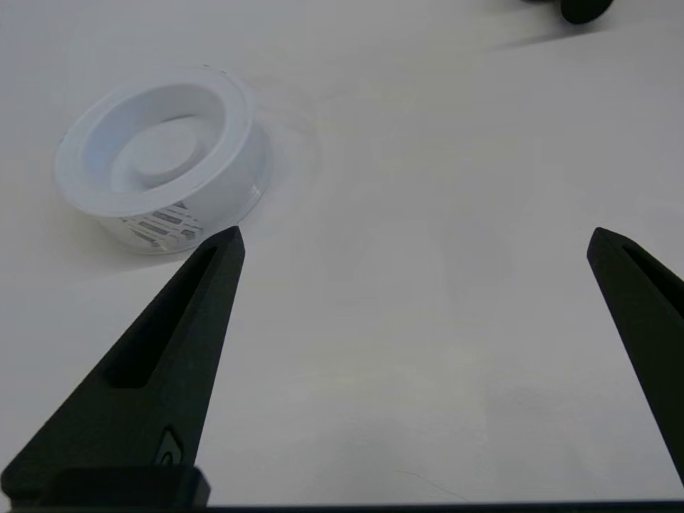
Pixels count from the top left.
- How far do you reckon the spot at (466, 154) is from the spot at (390, 467), in inches?
- 6.2 inches.
- Tell me whether the spot at (390, 467) is closer to the camera than the spot at (466, 154).
- Yes.
- How far off is the spot at (424, 266) from whoever took this picture, in inches?
- 8.3 inches.
- Tell me the distance between the camera and the spot at (164, 141). Use inches.
- 10.2 inches.
- Given 4 inches, is the spot at (11, 420) nearer the camera than that?
- No.
- Please report the distance between the lens and the spot at (459, 352). Use inches.
- 7.3 inches.
- what depth is the spot at (374, 392) at
Use inches.
- 7.3 inches.
